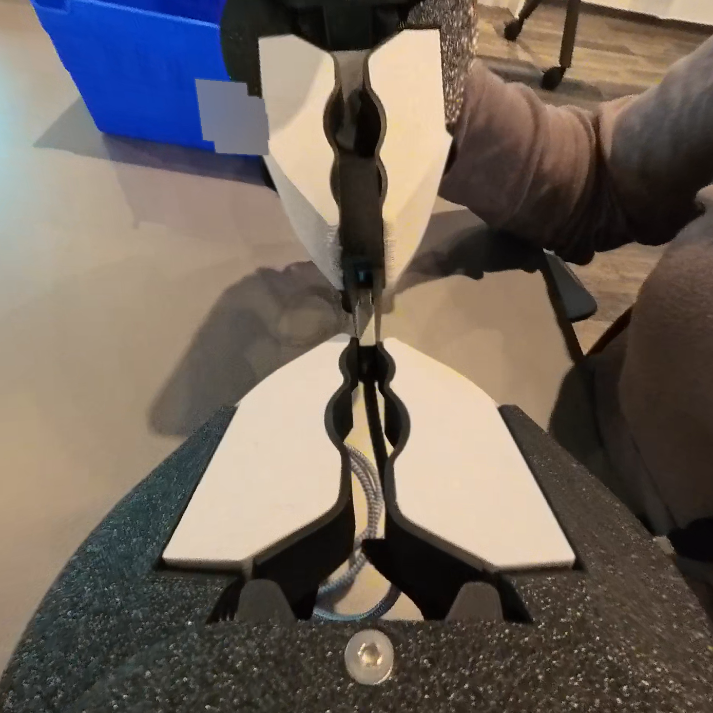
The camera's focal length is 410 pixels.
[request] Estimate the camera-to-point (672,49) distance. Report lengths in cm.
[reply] 308.9 cm.
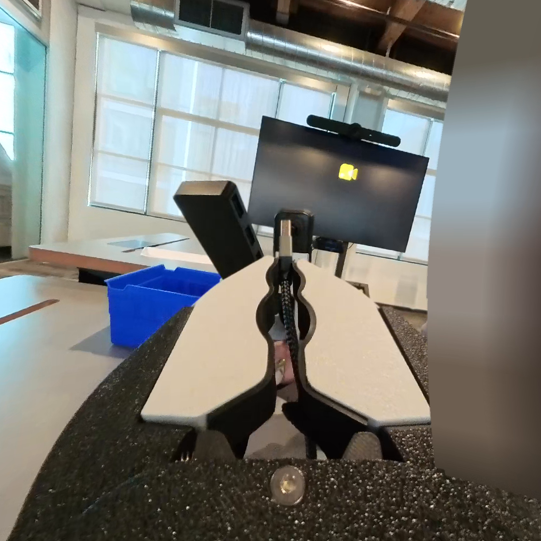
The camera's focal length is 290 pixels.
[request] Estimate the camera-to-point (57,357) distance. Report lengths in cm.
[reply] 41.5 cm.
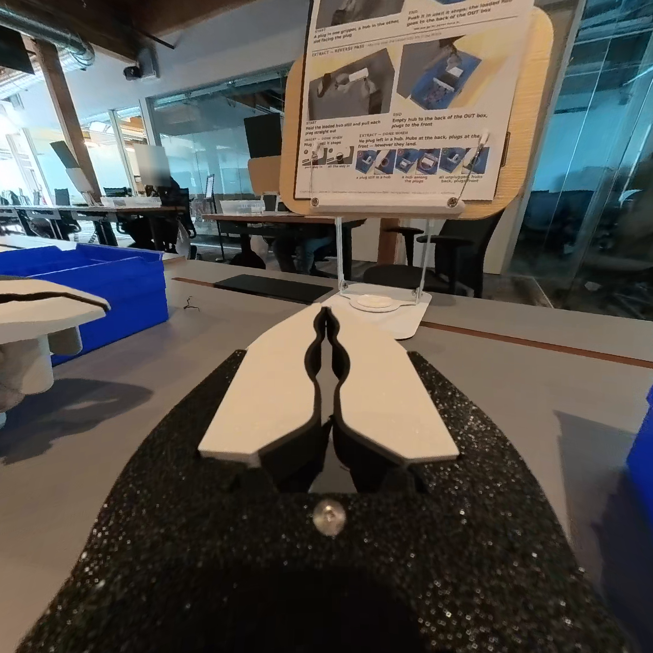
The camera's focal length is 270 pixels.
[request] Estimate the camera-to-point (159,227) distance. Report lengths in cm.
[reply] 314.8 cm.
